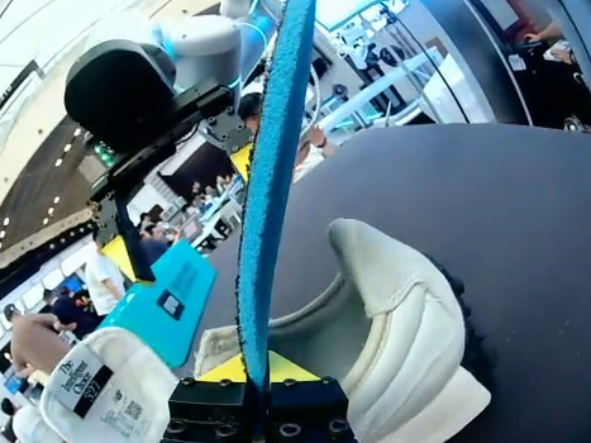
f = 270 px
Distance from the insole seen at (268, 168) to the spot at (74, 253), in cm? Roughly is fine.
795 cm

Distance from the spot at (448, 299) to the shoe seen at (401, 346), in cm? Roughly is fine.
3 cm

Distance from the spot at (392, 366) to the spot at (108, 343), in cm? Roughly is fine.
14 cm

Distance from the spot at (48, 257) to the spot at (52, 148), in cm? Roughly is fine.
300 cm

